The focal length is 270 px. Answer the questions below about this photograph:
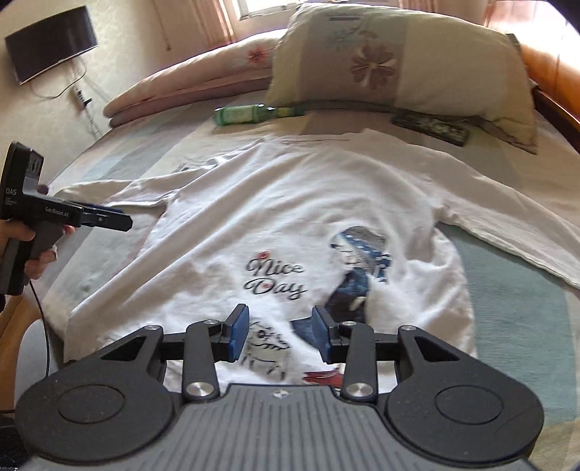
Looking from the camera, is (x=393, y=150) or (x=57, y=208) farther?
(x=393, y=150)

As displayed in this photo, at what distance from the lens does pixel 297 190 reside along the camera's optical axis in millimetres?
375

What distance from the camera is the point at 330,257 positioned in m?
0.283

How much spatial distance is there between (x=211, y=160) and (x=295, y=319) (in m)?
0.380

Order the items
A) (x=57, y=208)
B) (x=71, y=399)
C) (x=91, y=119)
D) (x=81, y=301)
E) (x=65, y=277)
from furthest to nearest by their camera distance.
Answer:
(x=91, y=119)
(x=65, y=277)
(x=81, y=301)
(x=57, y=208)
(x=71, y=399)

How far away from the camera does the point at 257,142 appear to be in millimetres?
522

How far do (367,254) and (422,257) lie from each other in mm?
60

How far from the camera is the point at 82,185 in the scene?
1.642ft

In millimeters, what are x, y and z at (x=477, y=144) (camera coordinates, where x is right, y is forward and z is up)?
(379, 388, 200)

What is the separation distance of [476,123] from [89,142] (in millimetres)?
2229

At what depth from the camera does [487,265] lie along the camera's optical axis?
0.741 feet

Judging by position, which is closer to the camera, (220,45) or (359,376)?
(359,376)

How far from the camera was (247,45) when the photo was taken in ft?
2.369

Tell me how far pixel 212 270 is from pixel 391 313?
0.657 feet

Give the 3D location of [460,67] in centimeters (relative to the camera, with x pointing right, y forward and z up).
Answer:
(37.1, 36.6, 37.4)

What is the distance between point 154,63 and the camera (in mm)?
1908

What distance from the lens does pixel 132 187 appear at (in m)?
0.509

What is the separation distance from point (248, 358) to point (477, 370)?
0.203 metres

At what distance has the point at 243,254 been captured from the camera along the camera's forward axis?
0.315m

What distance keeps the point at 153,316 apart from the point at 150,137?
28.63 inches

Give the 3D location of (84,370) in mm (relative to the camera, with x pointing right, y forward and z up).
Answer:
(-53, 53, -32)

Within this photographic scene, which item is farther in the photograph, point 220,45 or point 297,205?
point 220,45

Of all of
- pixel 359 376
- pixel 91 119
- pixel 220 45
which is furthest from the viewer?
pixel 220 45
